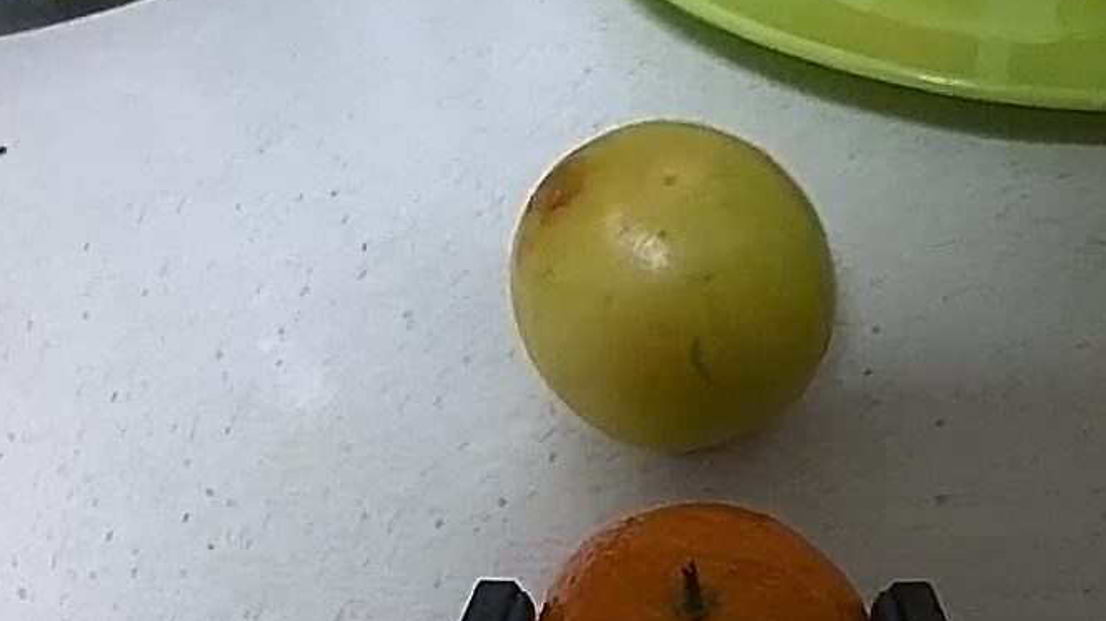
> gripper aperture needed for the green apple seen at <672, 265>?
Roughly 4.6 cm.
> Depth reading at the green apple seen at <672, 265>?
It's about 13.4 cm away.
